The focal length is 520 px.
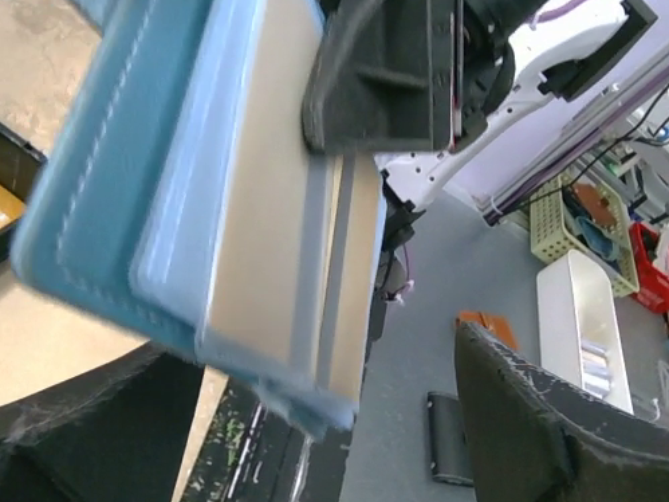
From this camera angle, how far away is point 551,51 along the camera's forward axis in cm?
39.3

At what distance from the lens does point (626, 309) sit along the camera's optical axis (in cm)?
272.3

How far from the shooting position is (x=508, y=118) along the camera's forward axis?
1.755 feet

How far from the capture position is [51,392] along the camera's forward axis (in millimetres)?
92

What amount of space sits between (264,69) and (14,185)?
0.51 meters

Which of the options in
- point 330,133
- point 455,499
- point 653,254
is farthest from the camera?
point 653,254

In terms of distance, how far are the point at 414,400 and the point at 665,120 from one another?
0.57m

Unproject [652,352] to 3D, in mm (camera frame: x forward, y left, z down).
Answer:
(2620, -1654, 528)

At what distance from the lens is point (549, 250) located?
3.060 ft

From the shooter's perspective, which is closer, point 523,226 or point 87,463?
point 87,463

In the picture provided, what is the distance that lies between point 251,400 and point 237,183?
493mm

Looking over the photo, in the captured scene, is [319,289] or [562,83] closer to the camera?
[319,289]

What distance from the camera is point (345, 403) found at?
16.4 cm

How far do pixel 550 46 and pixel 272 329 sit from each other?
1.206 feet

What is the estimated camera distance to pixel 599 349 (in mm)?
807

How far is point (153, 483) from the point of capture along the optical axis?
10.9 centimetres

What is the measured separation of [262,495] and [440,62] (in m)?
0.45

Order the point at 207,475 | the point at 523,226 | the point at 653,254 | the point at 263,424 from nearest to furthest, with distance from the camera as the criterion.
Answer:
the point at 207,475
the point at 263,424
the point at 523,226
the point at 653,254

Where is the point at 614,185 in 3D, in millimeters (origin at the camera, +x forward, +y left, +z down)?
(1327, -737, -171)

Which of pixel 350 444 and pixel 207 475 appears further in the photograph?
pixel 350 444

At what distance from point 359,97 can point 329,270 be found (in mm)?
51

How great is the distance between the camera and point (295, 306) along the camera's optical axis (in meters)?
0.12

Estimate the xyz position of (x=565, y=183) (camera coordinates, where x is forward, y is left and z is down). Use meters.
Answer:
(1.064, -0.483, -0.142)
